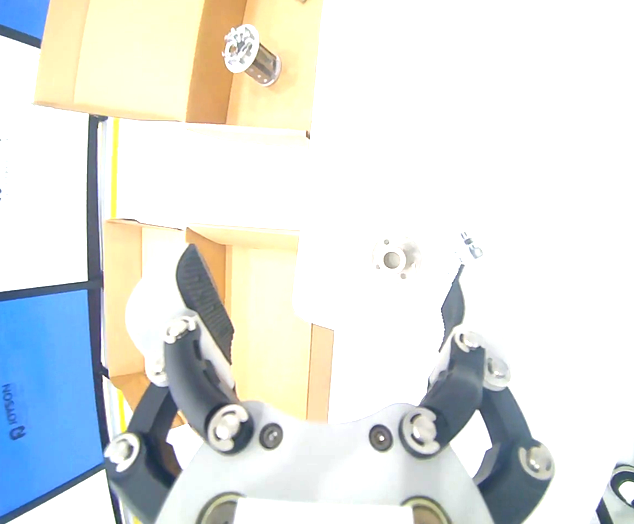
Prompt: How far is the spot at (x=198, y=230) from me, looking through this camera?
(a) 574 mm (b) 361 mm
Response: (b)

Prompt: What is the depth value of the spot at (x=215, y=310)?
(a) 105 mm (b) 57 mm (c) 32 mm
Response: (a)

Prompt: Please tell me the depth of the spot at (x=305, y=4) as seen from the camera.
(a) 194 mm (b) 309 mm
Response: (b)

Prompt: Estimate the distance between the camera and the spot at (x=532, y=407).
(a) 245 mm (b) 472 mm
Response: (a)

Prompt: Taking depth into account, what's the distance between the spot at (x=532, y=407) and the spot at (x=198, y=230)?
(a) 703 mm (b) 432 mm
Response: (b)

